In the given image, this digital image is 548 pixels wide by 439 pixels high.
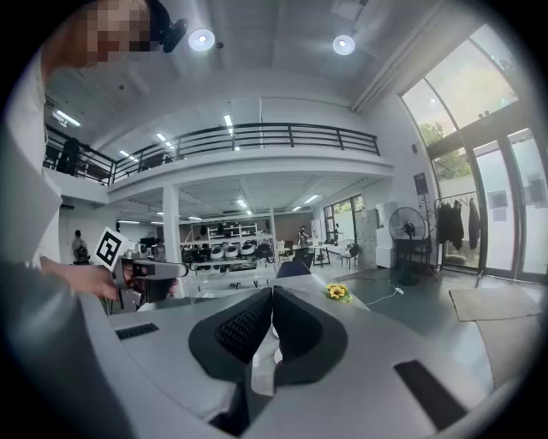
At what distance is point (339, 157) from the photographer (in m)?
2.487

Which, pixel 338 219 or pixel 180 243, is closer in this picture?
pixel 180 243

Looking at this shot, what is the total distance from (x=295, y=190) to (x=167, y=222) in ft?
12.638

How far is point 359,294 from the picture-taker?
1.923m

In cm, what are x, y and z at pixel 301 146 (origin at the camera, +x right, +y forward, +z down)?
(63.2, 271.6, -174.7)

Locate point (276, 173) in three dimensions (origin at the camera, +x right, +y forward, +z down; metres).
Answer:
(0.027, 2.486, -0.951)

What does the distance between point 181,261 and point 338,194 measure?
6075mm

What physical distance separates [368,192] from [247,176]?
3.893m

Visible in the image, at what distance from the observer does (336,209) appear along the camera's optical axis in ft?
18.431

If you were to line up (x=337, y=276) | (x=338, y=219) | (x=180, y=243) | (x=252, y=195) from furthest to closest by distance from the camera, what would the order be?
1. (x=338, y=219)
2. (x=252, y=195)
3. (x=337, y=276)
4. (x=180, y=243)

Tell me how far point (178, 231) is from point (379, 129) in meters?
5.898

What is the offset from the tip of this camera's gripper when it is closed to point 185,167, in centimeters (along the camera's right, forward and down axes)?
(-171.9, 197.1, -108.3)

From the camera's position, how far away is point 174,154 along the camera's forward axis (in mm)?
2363

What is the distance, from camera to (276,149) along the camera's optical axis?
2320 mm

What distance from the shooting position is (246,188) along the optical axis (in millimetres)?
3578

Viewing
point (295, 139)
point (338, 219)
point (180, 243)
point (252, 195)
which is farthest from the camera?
point (338, 219)

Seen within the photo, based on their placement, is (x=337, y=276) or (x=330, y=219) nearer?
(x=337, y=276)

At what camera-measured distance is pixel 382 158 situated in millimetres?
2656

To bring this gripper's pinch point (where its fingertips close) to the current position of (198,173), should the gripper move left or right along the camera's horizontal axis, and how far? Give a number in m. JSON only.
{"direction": "left", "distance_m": 1.464}

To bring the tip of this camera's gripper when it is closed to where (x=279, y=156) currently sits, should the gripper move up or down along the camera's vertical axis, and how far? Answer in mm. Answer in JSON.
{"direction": "up", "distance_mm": 1297}

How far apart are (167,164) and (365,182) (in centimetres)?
549.8

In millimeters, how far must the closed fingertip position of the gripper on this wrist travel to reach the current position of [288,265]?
1626

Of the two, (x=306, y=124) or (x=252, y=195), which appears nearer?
(x=306, y=124)

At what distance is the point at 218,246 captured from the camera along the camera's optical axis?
2516 mm

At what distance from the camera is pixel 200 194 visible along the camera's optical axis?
3.595 metres

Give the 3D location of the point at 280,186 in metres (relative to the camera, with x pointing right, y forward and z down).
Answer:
(0.177, 3.941, -1.081)

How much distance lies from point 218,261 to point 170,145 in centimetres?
293.9
